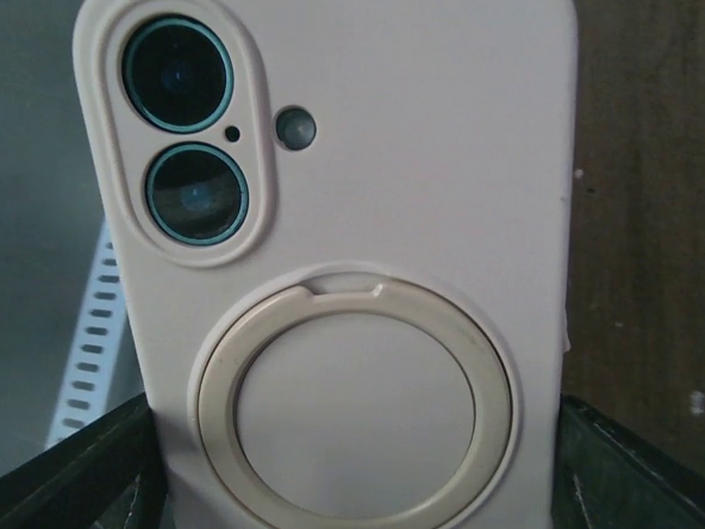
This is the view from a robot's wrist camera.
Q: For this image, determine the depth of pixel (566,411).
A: approximately 82 mm
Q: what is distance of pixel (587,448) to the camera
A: approximately 74 mm
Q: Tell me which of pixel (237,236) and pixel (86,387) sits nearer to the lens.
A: pixel (237,236)
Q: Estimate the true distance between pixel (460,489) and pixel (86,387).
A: approximately 268 mm
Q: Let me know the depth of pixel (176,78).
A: approximately 67 mm
